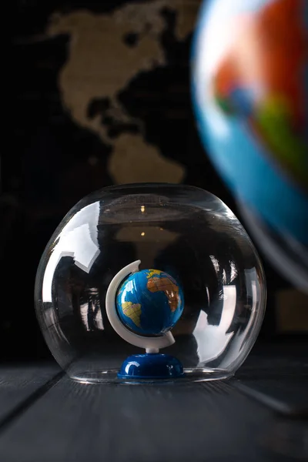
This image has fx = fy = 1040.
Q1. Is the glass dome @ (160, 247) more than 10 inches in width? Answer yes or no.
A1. No.

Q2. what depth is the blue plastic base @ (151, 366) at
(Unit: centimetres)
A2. Somewhere near 69 centimetres.

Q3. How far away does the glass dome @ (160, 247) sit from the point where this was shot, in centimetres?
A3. Its depth is about 71 centimetres.

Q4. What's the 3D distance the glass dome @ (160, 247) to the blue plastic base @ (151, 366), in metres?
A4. About 0.08 metres.

